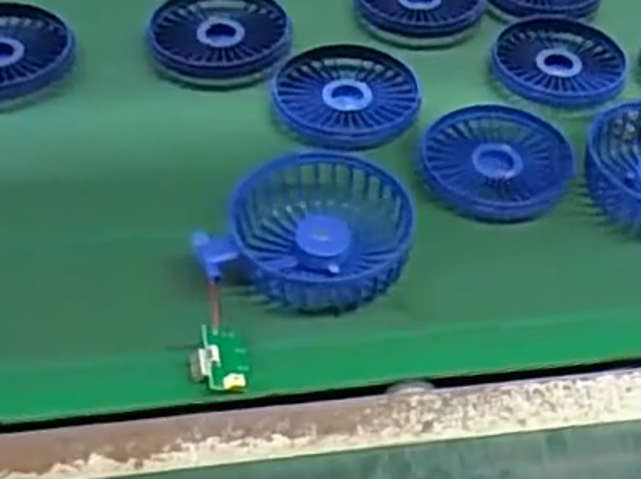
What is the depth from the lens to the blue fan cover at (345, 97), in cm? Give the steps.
Opposite edges: (270, 97), (421, 97)
Actual size parallel to the image plane ≈ 9.0 cm
Apparent size = 421 - 270 = 151 px
Focal length ≈ 960 px
Distance = focal length × actual size / apparent size = 960 × 9.0 / 151 = 57.2 cm
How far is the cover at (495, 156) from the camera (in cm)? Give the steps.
Opposite edges: (417, 163), (574, 163)
Actual size parallel to the image plane ≈ 8.7 cm
Apparent size = 574 - 417 = 157 px
Distance = focal length × actual size / apparent size = 960 × 8.7 / 157 = 53.2 cm
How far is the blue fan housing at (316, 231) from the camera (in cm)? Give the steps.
Opposite edges: (191, 235), (413, 234)
Actual size parallel to the image plane ≈ 10.8 cm
Apparent size = √((413 - 191)² + (235 - 234)²) = 222 px
Distance = focal length × actual size / apparent size = 960 × 10.8 / 222 = 46.7 cm
